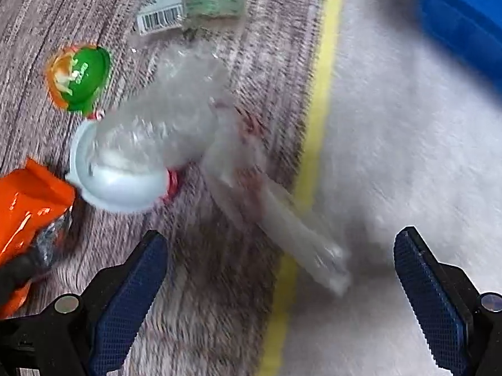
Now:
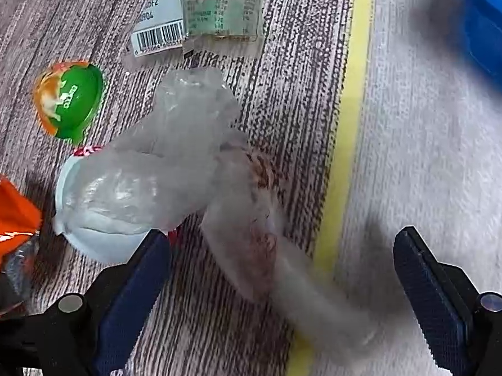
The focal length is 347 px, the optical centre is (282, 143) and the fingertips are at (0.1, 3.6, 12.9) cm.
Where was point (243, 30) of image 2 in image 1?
[232, 11]
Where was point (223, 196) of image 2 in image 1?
[218, 141]
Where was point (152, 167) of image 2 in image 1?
[157, 120]
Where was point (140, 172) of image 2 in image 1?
[150, 121]
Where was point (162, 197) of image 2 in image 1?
[170, 139]
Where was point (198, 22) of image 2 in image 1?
[194, 6]
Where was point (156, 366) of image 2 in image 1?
[156, 306]
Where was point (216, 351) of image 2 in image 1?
[209, 286]
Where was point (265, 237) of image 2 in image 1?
[254, 171]
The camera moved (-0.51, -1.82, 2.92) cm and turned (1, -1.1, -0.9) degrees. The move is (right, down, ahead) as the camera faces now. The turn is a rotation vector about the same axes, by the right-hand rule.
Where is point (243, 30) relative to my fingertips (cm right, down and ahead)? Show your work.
Same point in image 1: (232, 11)
Lens distortion: too large to triangulate
Depth by eye ≈ 15.0 cm
Right of the camera ≈ -1.8 cm
Down from the camera ≈ -5.1 cm
From the fingertips = (right, down, depth) − fingertips = (-1.8, -5.1, 15.0) − (0.1, 3.6, 12.9) = (-1.9, -8.7, 2.1) cm
Between the fingers? no
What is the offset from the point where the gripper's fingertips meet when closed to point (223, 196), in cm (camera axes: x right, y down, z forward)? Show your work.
Same point in image 1: (218, 141)
Lens distortion: small
Corrected for the turn = (218, 141) rotated by (-1, 1.1, 0.9) degrees = (225, 146)
Parallax in y = 146 − 196 = -50 px
Pixels from centre = 146 − 143 = 3 px
Depth = (focal length × move down − pixels from centre × move ahead) ÷ parallax = (347 × (-1.82) − 3 × 2.92) ÷ (-50) = (-631.54 − 8.76) ÷ (-50) = -640.3 ÷ (-50) = 12.8 cm
Right of the camera = (x − centre x) × depth ÷ focal length = (223 − 282) × 12.8 ÷ 347 = -2.2 cm
Down from the camera = (y − centre y) × depth ÷ focal length = (196 − 143) × 12.8 ÷ 347 = 2.0 cm
From the fingertips = (right, down, depth) − fingertips = (-2.2, 2.0, 12.8) − (0.1, 3.6, 12.9) = (-2.3, -1.6, -0.1) cm
Between the fingers? maybe
